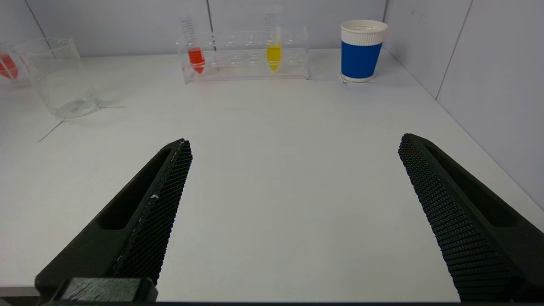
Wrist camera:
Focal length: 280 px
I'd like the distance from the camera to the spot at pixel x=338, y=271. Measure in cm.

22.2

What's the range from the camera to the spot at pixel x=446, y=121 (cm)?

39.0

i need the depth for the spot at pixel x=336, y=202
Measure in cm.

28.1

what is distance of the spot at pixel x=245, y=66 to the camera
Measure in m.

0.534

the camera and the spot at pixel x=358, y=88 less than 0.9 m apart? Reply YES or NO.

YES

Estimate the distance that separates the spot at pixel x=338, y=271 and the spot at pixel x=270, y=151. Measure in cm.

17.2

